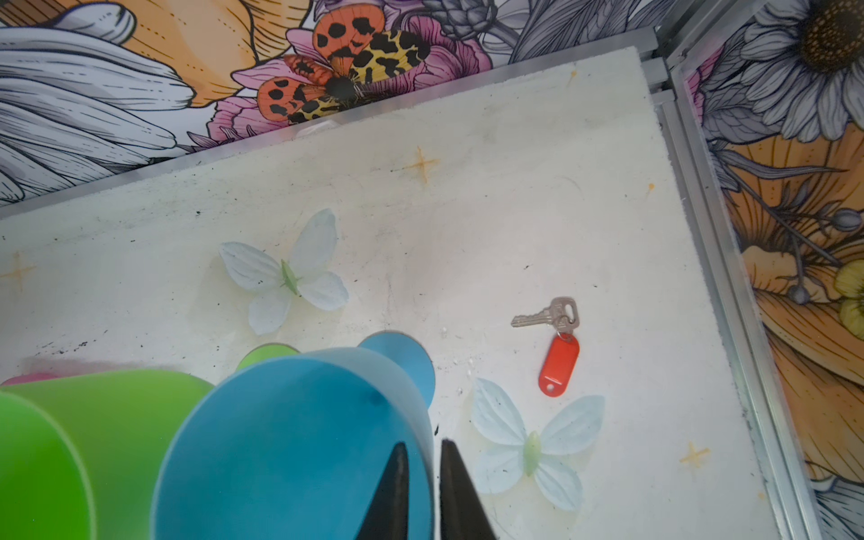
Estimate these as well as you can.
> left or right for the fabric butterfly located at (370, 55)
Left
> left or right for the red tag
Right
> In the eye-in-hand camera, how far vertically is the fabric butterfly located at (370, 55) from the gripper's approach line? In centimetres, please.
13.2 centimeters up
